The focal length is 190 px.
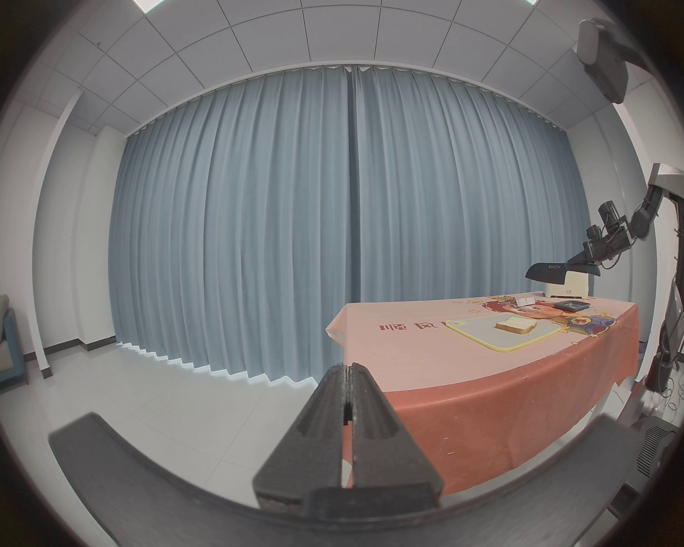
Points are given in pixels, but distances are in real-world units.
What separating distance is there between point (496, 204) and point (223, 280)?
2.293 metres

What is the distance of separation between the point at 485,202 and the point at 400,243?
797 mm

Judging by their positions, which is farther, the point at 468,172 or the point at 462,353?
the point at 468,172

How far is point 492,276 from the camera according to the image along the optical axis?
125.6 centimetres

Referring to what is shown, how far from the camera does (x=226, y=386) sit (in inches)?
46.35

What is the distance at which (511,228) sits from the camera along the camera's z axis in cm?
120.1

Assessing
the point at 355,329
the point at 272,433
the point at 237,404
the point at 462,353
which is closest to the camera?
the point at 462,353

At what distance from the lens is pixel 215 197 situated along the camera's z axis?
4.112 ft

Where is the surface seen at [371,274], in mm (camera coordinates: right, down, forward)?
(196, 9, 1239)

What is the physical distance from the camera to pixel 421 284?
4.085ft

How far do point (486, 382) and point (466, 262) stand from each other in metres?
1.287

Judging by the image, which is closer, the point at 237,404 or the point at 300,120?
the point at 237,404

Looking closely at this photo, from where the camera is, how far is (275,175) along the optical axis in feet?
4.085

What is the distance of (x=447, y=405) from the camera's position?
163 millimetres

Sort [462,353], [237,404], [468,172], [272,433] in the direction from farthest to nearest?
1. [468,172]
2. [237,404]
3. [272,433]
4. [462,353]

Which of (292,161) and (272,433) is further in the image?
(292,161)

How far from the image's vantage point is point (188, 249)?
127.4 centimetres

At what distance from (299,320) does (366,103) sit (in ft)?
5.985

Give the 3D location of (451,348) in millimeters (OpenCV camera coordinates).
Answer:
(200, 140, 296)

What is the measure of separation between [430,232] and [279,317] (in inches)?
50.40

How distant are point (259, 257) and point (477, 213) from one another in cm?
170.4

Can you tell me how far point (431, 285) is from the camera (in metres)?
1.259

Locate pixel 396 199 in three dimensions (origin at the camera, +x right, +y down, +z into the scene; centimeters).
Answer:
(38.5, -51.8, 123.2)
